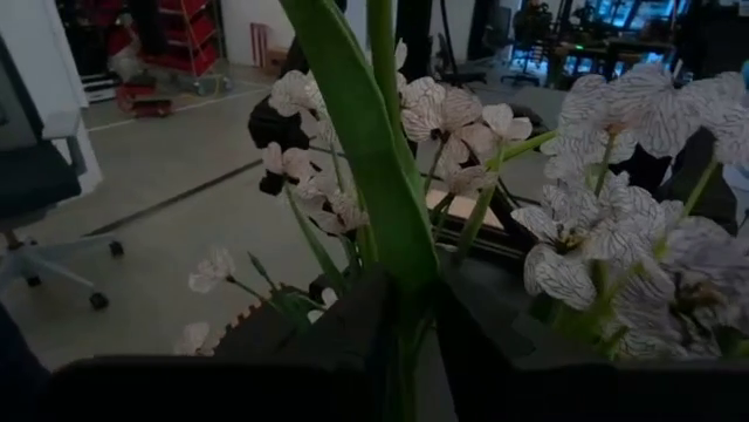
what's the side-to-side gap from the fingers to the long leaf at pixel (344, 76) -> 1.8 centimetres left
